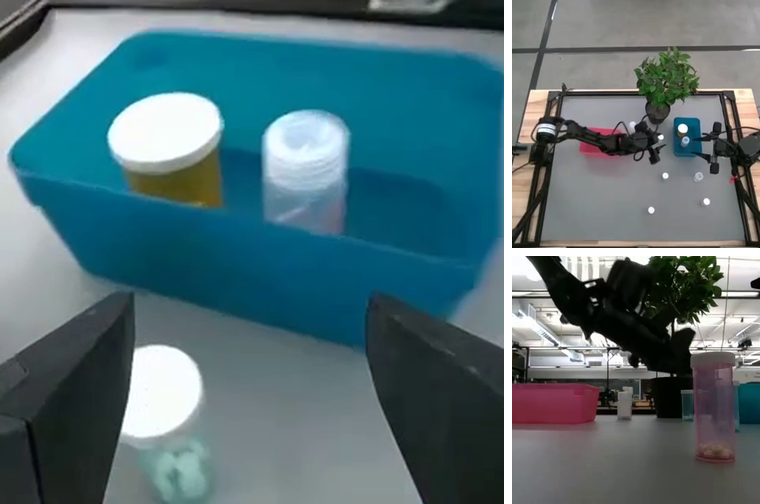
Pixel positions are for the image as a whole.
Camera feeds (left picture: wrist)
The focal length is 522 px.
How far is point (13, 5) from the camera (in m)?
2.792
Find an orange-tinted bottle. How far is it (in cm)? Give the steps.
Pixel: (165, 153)
Opposite edges: (111, 150), (218, 150)
Size in the image = 218 − 111 = 107 px
True size ≈ 4.2 cm
Distance = focal length × true size / size in the image = 522 × 4.2 / 107 = 20.5 cm
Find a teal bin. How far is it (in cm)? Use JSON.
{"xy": [246, 257], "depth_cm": 18.7}
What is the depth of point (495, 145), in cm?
19.6
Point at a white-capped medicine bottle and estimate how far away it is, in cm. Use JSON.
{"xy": [164, 392], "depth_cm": 13.5}
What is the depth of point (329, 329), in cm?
20.3
